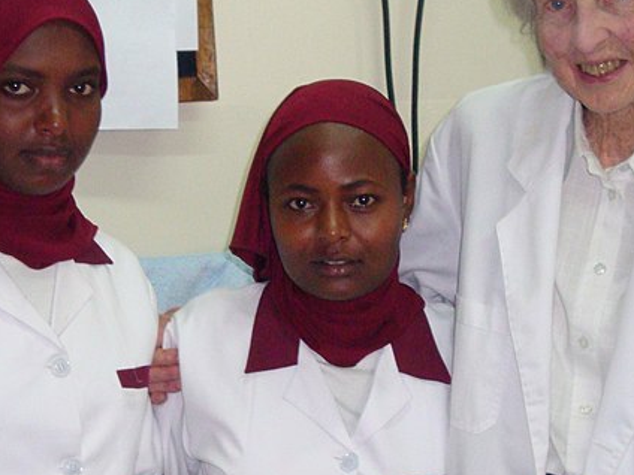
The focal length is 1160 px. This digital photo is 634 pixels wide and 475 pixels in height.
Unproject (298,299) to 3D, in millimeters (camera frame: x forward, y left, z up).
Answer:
(1587, 26, -85)

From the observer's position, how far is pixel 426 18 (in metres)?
2.39

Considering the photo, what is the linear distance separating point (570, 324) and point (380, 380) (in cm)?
26

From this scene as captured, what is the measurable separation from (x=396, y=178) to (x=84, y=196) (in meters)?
0.74

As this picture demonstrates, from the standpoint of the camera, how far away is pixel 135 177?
2143 millimetres

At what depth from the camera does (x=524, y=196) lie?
5.35 ft

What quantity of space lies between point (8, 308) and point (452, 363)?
0.62 metres

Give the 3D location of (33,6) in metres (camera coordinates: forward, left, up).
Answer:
(1.39, 0.34, 0.28)

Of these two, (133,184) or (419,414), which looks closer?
(419,414)

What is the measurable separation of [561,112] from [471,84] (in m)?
0.78

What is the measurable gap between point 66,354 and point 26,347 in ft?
0.17

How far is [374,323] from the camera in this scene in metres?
1.58

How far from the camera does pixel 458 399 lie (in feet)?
5.12

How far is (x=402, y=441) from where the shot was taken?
1.55 m

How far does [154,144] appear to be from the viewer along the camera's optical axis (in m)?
2.15

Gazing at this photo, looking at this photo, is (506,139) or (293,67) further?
(293,67)

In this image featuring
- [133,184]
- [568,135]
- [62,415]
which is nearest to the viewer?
[62,415]

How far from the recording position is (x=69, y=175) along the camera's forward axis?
1.45 metres

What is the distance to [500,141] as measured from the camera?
5.62 ft

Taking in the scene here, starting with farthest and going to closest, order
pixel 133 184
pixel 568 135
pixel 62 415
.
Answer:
pixel 133 184 → pixel 568 135 → pixel 62 415

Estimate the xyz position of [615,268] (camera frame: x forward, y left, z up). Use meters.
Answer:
(1.56, -0.39, -0.04)

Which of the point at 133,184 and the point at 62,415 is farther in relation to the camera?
the point at 133,184

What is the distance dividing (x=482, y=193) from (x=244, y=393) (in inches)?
17.4
